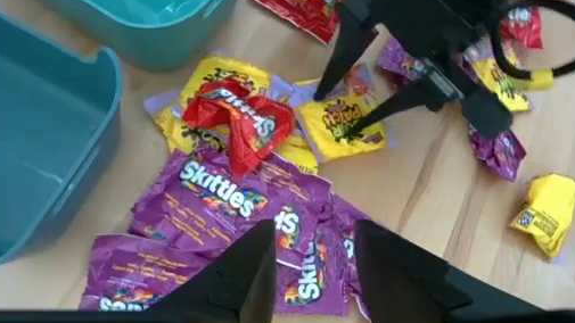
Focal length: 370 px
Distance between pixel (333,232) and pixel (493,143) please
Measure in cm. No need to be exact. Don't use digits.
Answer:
Eighteen centimetres.
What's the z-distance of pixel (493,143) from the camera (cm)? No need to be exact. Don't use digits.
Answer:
Thirty-four centimetres.
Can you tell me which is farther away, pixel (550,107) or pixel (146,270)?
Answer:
Pixel (550,107).
